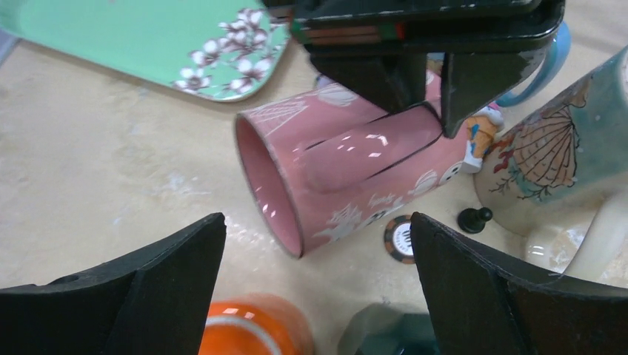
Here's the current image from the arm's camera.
the green tray seen at <201, 46> depth estimate:
0.323 m
the black pawn seen at <474, 217> grasp width:
0.020 m
direct distance the orange mug seen at <255, 325>–the green tray seen at <201, 46>:
0.277 m
